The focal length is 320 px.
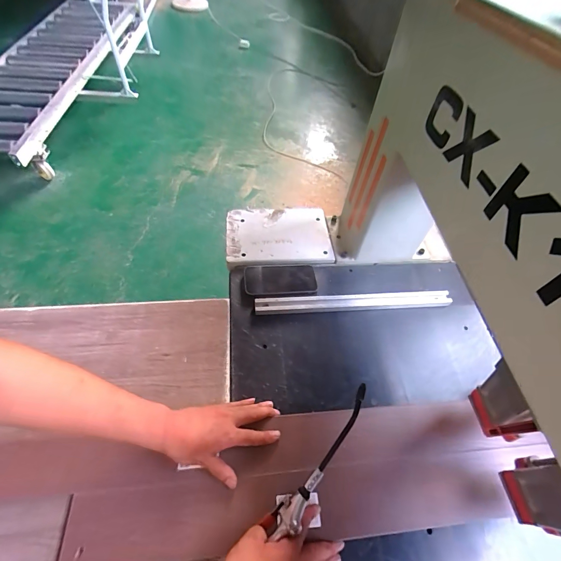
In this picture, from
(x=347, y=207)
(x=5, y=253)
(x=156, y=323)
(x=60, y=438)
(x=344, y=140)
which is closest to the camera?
(x=60, y=438)

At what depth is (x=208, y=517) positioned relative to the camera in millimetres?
443

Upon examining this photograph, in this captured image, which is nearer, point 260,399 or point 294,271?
point 260,399

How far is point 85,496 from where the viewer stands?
0.450 metres

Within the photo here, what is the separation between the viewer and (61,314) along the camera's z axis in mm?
618

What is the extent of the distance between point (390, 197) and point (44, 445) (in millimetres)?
712

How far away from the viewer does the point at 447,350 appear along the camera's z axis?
0.638 m

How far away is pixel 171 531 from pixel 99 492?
118mm

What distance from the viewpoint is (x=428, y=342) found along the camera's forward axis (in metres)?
0.642

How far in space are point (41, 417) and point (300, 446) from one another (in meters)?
0.354

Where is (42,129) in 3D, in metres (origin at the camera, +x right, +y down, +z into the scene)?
(-1.339, -0.849, 1.782)

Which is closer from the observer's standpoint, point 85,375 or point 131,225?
point 85,375

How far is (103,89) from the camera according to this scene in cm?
214.0

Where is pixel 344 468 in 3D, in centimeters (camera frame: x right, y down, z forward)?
(9.7, 28.8, 48.5)

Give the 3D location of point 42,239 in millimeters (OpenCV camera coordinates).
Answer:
(-1251, -214, 1664)

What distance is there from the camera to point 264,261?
710 millimetres

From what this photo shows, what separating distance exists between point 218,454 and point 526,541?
472 millimetres

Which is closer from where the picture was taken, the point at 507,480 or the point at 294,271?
the point at 507,480

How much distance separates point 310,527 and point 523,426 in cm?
30.8

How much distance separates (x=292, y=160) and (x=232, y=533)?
2.060 metres

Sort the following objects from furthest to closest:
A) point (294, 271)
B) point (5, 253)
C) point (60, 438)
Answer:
1. point (5, 253)
2. point (294, 271)
3. point (60, 438)

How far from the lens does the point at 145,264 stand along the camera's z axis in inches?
66.18

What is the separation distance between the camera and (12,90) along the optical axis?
1875mm
